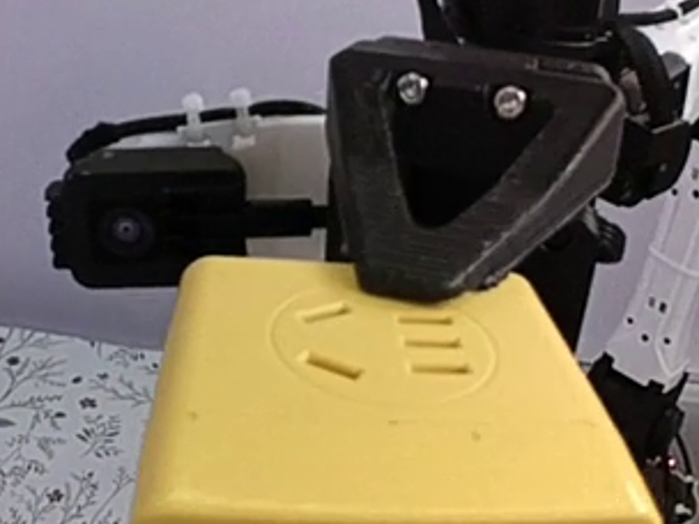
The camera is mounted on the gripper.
When the point at [479, 224] and the point at [447, 49] are compared by distance to the camera, the closer is the point at [479, 224].
The camera sees the point at [251, 299] at a depth of 11.2 cm.
Seen from the camera, the point at [454, 65] lies at a depth of 16.5 cm.
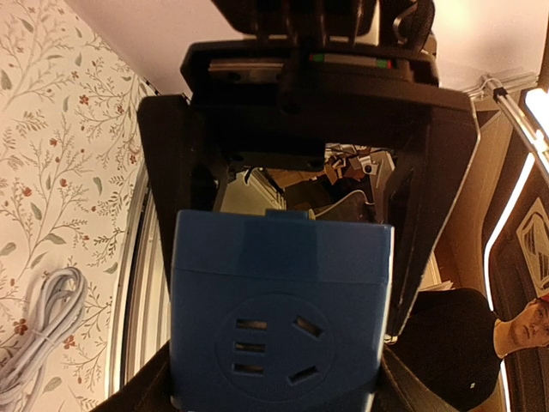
When the point at [55, 37] and the point at [214, 48] are compared by distance to the camera, the closer is the point at [214, 48].
The camera sees the point at [479, 94] at a depth of 60.1 cm.
Seen from the camera, the point at [470, 119] lies at a depth of 8.0 cm.
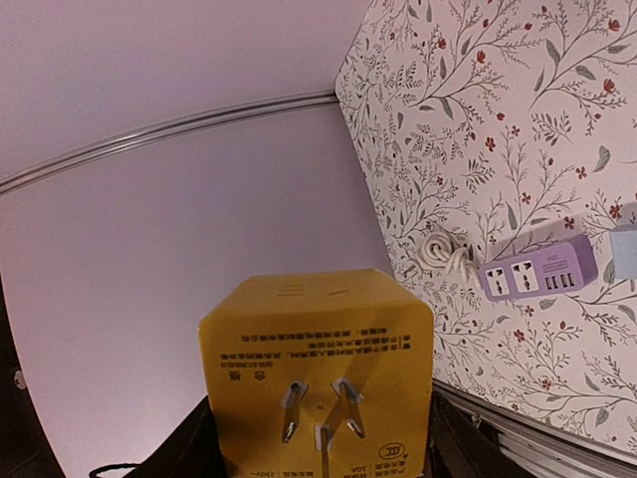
When the point at [486, 159] and the point at [270, 149] are compared by distance to the camera, the closer is the point at [486, 159].
The camera sees the point at [53, 112] at a depth of 48.4 cm.
Seen from the camera, the point at [125, 17] lies at a depth of 36.4 cm.
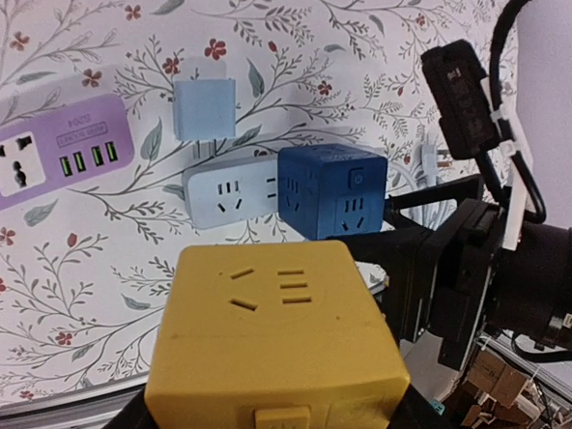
When the point at [193, 283] and the point at [167, 3] are compared by distance to the camera, the closer is the point at [193, 283].
The camera sees the point at [325, 105] at a depth of 28.6 cm.
Seen from the camera, the point at [187, 421] lies at a depth of 6.2 cm.
